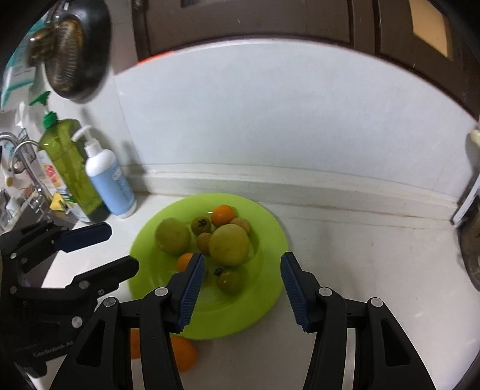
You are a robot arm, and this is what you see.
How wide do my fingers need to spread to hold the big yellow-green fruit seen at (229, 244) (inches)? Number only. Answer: 1.9
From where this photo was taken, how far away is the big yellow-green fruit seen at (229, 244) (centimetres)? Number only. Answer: 20.4
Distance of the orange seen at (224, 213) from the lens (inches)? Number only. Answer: 10.1
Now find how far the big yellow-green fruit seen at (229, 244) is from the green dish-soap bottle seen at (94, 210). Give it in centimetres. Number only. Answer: 29.1
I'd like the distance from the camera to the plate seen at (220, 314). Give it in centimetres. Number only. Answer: 17.8
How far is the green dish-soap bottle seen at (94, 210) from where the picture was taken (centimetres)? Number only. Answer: 28.0
